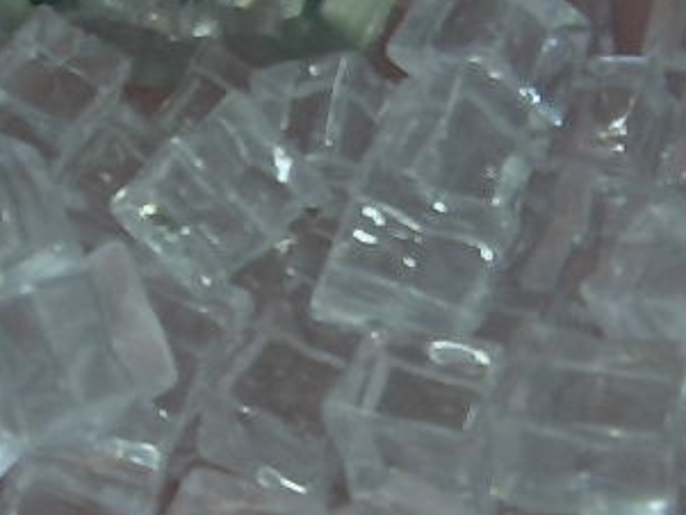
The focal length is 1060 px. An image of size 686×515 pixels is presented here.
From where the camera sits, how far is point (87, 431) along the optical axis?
0.16 metres

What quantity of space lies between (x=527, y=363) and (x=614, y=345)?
13 mm

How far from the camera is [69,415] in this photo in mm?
159

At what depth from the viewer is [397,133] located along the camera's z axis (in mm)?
184

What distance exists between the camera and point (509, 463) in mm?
165

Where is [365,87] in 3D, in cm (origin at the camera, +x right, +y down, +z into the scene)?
(0.4, -3.0, 18.8)

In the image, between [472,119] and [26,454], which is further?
[472,119]

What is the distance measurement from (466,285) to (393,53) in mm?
44

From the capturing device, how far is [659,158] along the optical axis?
0.19 metres

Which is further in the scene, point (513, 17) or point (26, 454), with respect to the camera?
point (513, 17)

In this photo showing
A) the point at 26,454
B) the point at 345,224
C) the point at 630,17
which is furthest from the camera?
the point at 630,17

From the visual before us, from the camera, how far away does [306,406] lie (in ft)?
0.57

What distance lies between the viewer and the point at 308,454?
0.565 ft

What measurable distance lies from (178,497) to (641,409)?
0.229 feet

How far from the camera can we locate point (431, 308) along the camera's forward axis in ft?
0.58

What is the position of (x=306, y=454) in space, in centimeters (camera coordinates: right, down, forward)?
(-0.6, 3.2, 17.2)

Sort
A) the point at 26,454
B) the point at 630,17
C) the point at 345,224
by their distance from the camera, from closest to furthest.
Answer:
the point at 26,454 → the point at 345,224 → the point at 630,17

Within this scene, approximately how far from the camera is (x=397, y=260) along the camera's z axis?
17.9 cm

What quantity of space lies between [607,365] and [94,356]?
7.9 cm

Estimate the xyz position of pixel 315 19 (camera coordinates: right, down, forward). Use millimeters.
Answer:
(-5, -42, 189)

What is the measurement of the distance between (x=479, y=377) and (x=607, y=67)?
0.06 metres

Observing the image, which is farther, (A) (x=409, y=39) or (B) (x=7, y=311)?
(A) (x=409, y=39)
